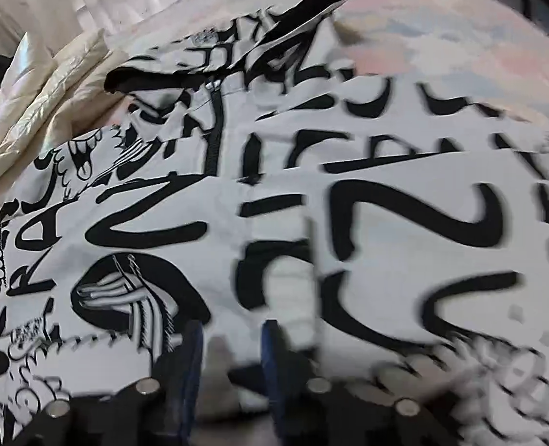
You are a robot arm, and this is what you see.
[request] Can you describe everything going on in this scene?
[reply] A white top covered in thick black letters and drawings, including a hand, is spread out flat with its collar toward the back. Behind it is a pastel-patterned surface, and a puffy cream-coloured item sits at the upper left. The dark fingers of a gripper are blurred at the bottom edge.
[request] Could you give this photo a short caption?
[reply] A white top with bold black lettering and drawings lies spread out in front of a gripper.
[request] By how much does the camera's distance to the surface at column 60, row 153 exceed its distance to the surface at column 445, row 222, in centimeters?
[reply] Just about 11.6cm.
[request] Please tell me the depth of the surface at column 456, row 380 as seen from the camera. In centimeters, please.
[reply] Approximately 9.7cm.
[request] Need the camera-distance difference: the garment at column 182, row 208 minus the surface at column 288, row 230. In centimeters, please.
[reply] Around 2.3cm, I think.
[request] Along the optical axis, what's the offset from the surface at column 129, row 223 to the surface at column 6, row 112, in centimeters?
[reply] Roughly 6.4cm farther from the camera.
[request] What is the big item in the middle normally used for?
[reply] Wearing on the upper body
